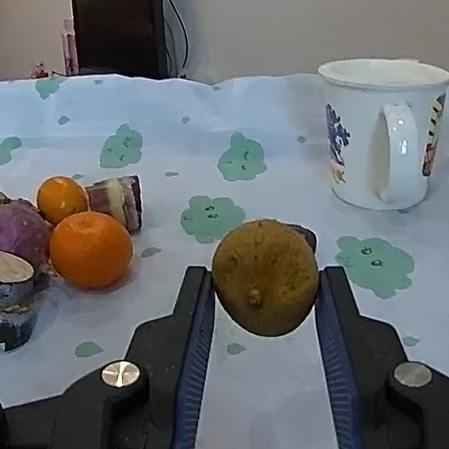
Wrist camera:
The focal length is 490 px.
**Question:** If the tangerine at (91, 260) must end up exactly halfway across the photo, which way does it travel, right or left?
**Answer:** right

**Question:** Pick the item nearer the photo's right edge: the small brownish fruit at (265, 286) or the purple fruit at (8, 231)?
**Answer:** the small brownish fruit

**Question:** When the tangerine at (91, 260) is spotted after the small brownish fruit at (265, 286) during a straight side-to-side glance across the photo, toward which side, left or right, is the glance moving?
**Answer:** left

